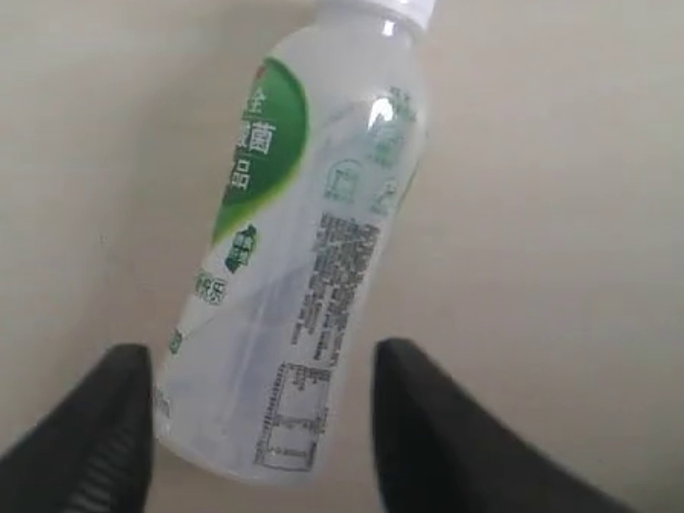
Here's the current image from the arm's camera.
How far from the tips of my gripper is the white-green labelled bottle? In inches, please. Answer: 4.8 inches
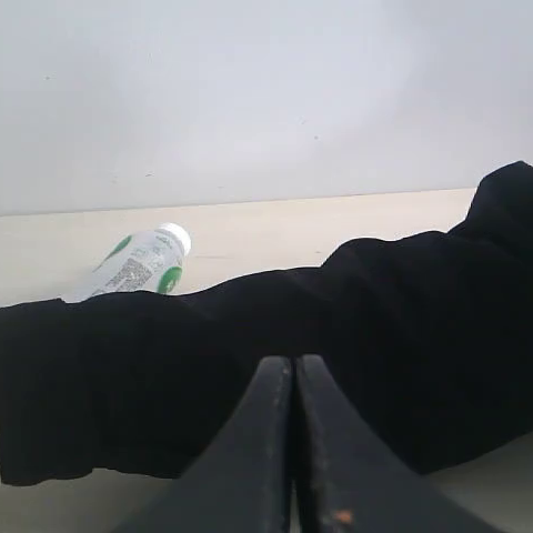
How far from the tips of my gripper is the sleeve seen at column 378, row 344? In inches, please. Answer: 6.1 inches
